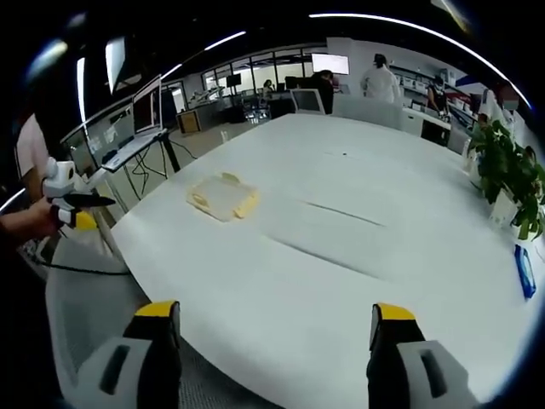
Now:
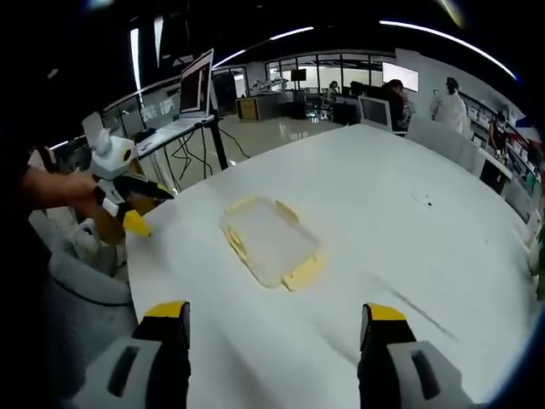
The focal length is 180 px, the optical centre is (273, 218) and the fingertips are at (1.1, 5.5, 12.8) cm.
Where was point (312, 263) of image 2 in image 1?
[251, 199]
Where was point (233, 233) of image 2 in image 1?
[197, 195]
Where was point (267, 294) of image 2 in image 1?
[225, 225]
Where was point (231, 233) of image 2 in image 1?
[195, 197]
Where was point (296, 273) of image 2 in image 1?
[242, 206]
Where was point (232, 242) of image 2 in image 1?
[197, 203]
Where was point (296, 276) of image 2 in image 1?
[242, 208]
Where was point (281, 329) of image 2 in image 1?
[239, 240]
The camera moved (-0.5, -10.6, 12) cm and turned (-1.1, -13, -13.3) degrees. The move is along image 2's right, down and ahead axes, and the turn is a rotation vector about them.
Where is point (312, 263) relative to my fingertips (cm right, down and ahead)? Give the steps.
Same point in image 1: (251, 199)
Lens distortion: small
Corrected for the turn = (251, 199) rotated by (1.1, 13, 13.3) degrees = (297, 196)
Disparity in y = 196 - 263 = -67 px
Pixels from centre = 196 - 218 = -22 px
Depth = (focal length × move down - pixels from centre × move ahead) / disparity = (180 × (-10.6) - (-22) × 12) / (-67) = (-1908 - (-264)) / (-67) = -1644 / (-67) = 24.5 cm
Right of the camera ≈ 5.5 cm
Down from the camera ≈ 6.4 cm
Offset = (right, down, depth) - fingertips = (5.5, 6.4, 24.5) - (1.1, 5.5, 12.8) = (4.4, 0.9, 11.7) cm
Is that point where the fingertips would close? no
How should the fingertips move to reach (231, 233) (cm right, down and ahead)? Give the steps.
Same point in image 1: (195, 197)
Lens distortion: too large to triangulate
Depth ≈ 27.0 cm
Right of the camera ≈ -6.6 cm
Down from the camera ≈ 2.4 cm
Offset = (right, down, depth) - fingertips = (-6.6, 2.4, 27.0) - (1.1, 5.5, 12.8) = (-7.7, -3.1, 14.2) cm
Is that point where the fingertips would close? no
